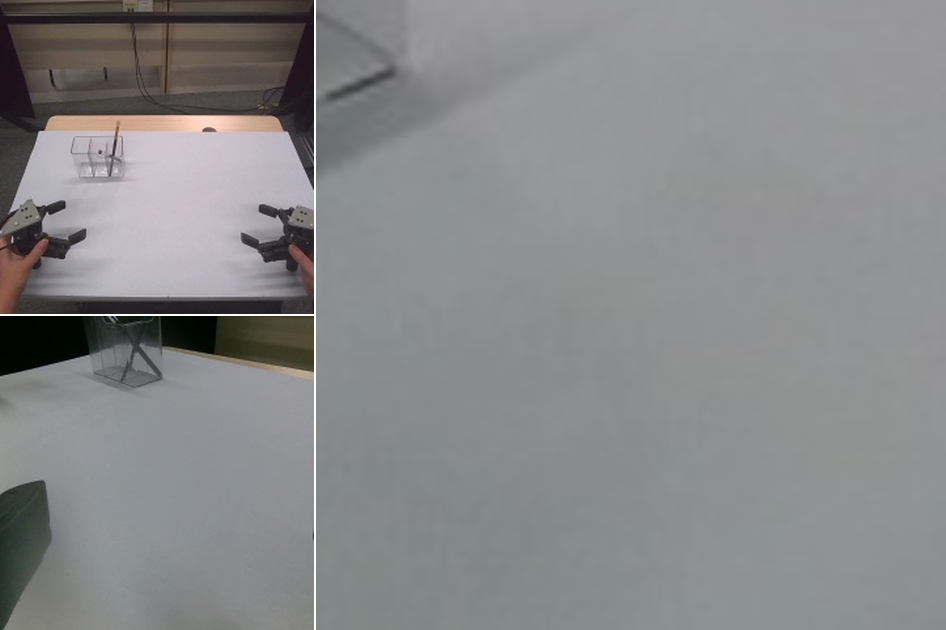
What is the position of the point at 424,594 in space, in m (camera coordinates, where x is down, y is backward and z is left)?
(0.034, -0.185, 0.025)

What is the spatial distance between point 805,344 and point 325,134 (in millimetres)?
102

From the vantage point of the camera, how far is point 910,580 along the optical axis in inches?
7.38

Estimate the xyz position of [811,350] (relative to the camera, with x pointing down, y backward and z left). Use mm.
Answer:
(5, -223, -29)

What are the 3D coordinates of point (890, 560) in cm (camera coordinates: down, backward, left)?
(3.3, -19.0, -3.5)

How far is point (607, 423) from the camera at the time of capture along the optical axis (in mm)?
209

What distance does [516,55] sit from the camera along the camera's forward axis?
294mm

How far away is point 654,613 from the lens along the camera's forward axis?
183 mm

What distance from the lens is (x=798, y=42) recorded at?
30.2 centimetres

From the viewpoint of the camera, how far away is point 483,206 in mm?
252

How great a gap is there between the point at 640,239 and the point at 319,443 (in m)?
0.07

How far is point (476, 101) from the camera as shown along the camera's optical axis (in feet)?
0.92

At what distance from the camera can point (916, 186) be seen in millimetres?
261

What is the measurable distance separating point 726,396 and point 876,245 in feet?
0.16

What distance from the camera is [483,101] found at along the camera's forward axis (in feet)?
0.92
